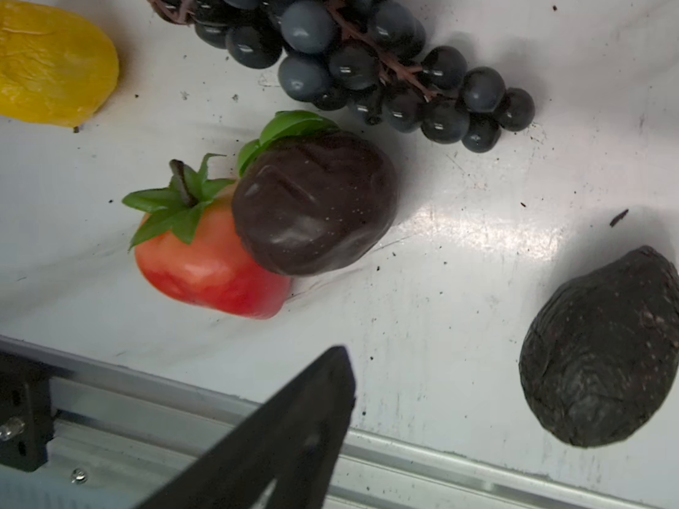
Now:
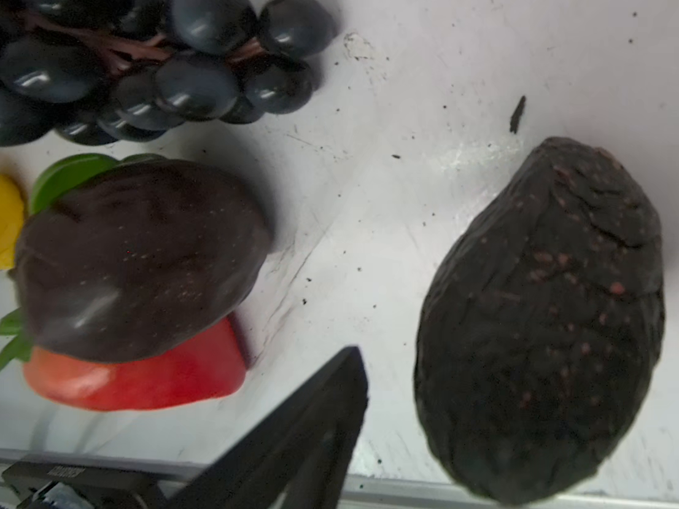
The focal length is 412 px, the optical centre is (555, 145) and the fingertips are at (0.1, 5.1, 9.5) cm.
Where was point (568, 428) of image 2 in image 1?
[637, 407]
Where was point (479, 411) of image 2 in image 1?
[599, 386]
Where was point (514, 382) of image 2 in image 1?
[623, 374]
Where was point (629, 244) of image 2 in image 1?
out of view
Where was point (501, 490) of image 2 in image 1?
[586, 434]
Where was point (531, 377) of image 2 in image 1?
[629, 374]
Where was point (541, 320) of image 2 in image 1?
[640, 347]
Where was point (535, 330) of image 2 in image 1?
[636, 351]
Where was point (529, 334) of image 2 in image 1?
[633, 352]
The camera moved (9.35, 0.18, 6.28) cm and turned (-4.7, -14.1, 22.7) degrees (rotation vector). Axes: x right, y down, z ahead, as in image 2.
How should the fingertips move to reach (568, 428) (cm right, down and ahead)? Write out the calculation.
Match in image 1: (637, 407)
Lens distortion: small
Without the rotation = (637, 407) rotated by (4.7, 14.1, -22.7) degrees = (840, 314)
Shift in x = 840 - 568 = 272 px
Pixels from centre = 840 - 555 = 285 px
Depth = (focal length * move right - pixels from centre * move ahead) / shift = (412 * 9.35 - 285 * 6.28) / 272 = (3852.2 - 1789.8) / 272 = 2062.4 / 272 = 7.6 cm
Right of the camera ~ 0.2 cm
Down from the camera ~ 4.9 cm
From the fingertips = (right, down, depth) - fingertips = (0.2, 4.9, 7.6) - (0.1, 5.1, 9.5) = (0.1, -0.2, -1.9) cm
Between the fingers? maybe
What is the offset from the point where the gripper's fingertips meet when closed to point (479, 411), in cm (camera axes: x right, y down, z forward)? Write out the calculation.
Match in image 1: (599, 386)
Lens distortion: small
Without the rotation = (599, 386) rotated by (4.7, 14.1, -22.7) degrees = (790, 305)
Shift in x = 790 - 479 = 311 px
Pixels from centre = 790 - 555 = 235 px
Depth = (focal length * move right - pixels from centre * move ahead) / shift = (412 * 9.35 - 235 * 6.28) / 311 = (3852.2 - 1475.8) / 311 = 2376.4 / 311 = 7.6 cm
Right of the camera ~ -1.4 cm
Down from the camera ~ 4.6 cm
From the fingertips = (right, down, depth) - fingertips = (-1.4, 4.6, 7.6) - (0.1, 5.1, 9.5) = (-1.5, -0.5, -1.9) cm
Between the fingers? maybe
